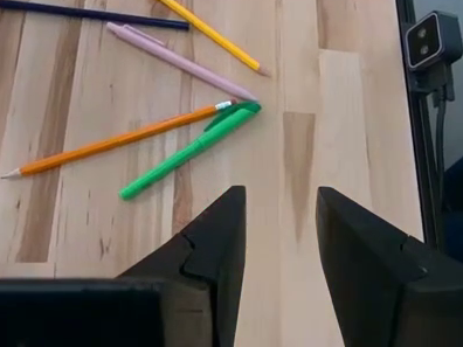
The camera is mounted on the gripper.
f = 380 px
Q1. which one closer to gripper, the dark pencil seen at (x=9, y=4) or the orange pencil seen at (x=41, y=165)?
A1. the orange pencil

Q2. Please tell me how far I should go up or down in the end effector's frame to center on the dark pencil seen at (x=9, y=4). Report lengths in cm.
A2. up 5.5 cm

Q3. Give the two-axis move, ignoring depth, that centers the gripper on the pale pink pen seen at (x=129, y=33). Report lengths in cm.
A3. left 12.1 cm; up 3.0 cm

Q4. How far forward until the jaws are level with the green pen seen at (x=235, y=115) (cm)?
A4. 22.3 cm

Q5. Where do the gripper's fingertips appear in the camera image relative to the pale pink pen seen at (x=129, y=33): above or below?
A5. below

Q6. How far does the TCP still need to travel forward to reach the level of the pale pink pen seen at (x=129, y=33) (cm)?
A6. 25.0 cm

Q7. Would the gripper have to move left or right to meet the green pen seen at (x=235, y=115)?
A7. left

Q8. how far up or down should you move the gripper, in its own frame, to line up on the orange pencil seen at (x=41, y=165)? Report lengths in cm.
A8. down 6.2 cm

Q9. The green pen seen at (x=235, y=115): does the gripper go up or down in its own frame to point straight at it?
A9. down

